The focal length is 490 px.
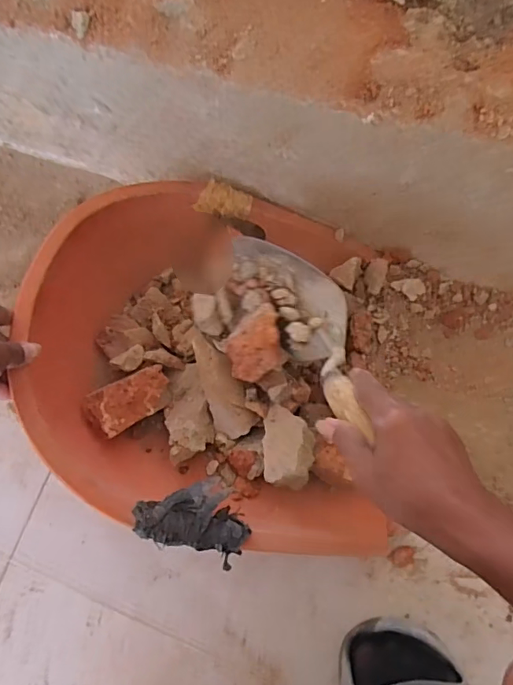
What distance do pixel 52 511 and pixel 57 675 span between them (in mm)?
158

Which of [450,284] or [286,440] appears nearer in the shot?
[286,440]

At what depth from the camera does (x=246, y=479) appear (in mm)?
539

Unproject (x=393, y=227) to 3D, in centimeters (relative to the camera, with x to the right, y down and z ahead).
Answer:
(16.7, -14.0, 59.8)

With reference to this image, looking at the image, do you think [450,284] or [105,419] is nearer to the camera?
[105,419]

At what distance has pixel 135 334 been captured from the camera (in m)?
0.572

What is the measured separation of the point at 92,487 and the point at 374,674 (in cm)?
31.4

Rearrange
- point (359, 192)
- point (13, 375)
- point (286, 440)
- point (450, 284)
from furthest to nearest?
point (450, 284)
point (359, 192)
point (286, 440)
point (13, 375)

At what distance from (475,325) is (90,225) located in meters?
0.481

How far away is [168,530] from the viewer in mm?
420

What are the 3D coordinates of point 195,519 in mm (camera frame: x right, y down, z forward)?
(-54, 156, 435)

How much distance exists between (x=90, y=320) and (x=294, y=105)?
0.321 m

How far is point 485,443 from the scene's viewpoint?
23.23 inches

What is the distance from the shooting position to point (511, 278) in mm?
605

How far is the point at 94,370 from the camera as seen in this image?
571mm

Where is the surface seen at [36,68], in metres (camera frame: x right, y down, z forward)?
(-0.248, -0.308, 0.556)

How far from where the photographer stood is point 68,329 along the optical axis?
53.7cm

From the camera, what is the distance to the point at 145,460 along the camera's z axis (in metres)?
0.553

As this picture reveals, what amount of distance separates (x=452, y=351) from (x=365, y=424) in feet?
0.958

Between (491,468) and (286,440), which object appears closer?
(286,440)

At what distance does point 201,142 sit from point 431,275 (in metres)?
0.331

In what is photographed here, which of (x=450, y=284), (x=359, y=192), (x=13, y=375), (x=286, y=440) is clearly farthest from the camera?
(x=450, y=284)

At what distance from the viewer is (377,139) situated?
19.37 inches
